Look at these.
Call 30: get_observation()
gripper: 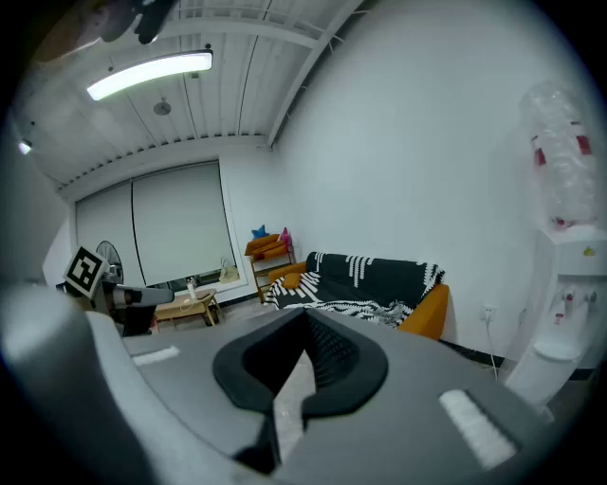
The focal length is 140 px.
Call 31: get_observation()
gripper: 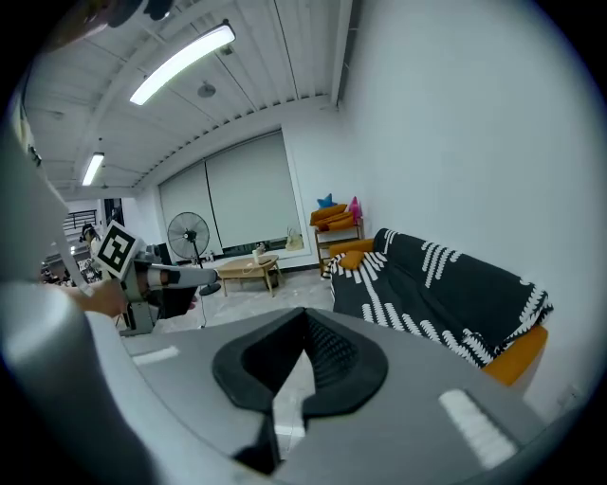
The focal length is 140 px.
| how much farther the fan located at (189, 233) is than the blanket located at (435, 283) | 4.3 ft |
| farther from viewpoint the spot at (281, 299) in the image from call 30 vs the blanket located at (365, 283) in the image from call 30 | the spot at (281, 299) in the image from call 30 |
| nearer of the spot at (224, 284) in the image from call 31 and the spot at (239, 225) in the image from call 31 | the spot at (224, 284) in the image from call 31 |
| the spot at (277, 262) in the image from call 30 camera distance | 7.9 ft |
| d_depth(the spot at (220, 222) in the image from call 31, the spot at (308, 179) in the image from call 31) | 1.5 ft |
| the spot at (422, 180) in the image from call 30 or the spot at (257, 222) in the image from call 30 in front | the spot at (422, 180) in the image from call 30 |
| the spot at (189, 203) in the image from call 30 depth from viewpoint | 6.3 ft |
